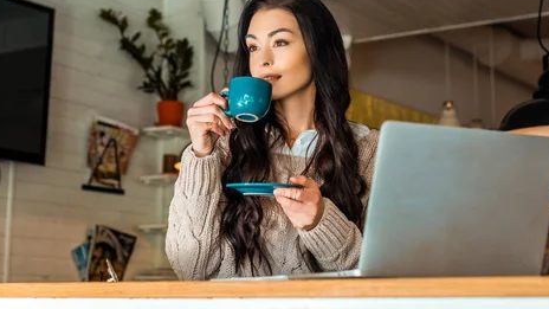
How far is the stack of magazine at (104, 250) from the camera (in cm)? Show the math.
Edges: (70, 251), (133, 251)
Physical span ≈ 30.8 cm
Span in pixels = 133 − 70 = 63 px
Focal length ≈ 970 px
Distance from the camera = focal length × physical span ÷ span in pixels = 970 × 30.8 ÷ 63 = 474.2 cm
